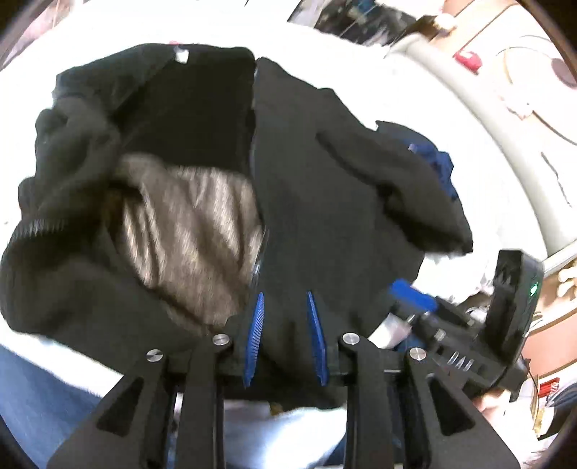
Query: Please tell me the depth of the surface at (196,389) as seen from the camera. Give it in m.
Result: 0.053 m
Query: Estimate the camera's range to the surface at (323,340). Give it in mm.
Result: 81 mm
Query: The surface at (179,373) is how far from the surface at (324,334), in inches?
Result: 2.3 in
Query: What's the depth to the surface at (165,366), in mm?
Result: 62 mm
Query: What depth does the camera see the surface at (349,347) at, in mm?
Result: 74 mm
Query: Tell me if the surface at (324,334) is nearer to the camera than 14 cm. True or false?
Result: True
